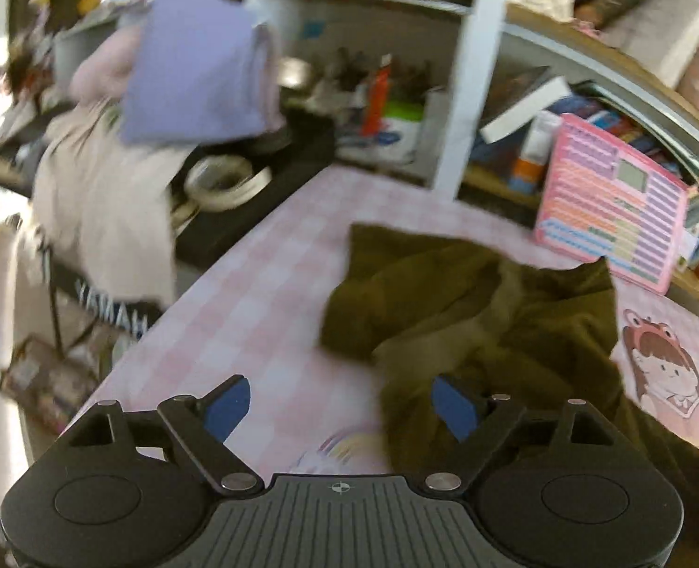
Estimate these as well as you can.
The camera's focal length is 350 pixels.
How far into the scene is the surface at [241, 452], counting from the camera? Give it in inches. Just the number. 7.8
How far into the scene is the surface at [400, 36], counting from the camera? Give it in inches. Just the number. 24.5
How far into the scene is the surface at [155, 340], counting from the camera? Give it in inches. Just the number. 9.8
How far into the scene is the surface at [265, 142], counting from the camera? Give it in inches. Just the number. 16.8
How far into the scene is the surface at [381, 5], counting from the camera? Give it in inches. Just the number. 23.4
